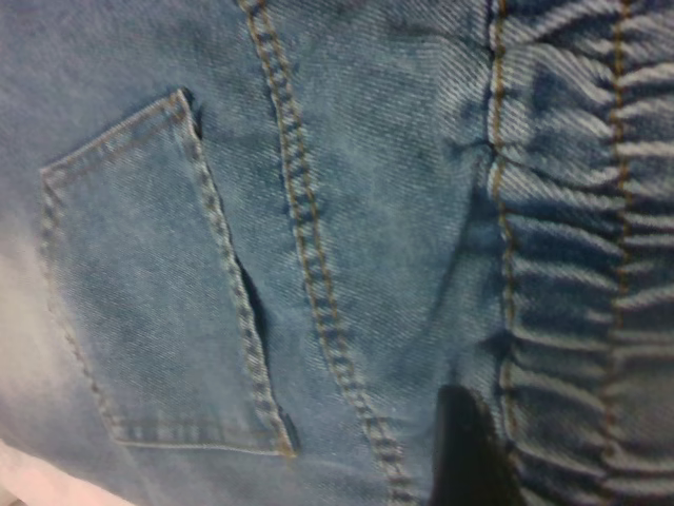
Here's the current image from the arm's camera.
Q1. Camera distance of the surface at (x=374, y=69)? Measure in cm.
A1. 13.6 cm

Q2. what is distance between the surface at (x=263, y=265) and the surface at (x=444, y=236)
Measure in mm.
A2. 59 mm

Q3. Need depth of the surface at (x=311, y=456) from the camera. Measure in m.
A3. 0.193 m

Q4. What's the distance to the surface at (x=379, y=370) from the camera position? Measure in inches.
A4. 6.4 in

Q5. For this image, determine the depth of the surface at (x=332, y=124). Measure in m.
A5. 0.148 m

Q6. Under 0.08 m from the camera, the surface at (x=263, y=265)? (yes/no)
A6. No

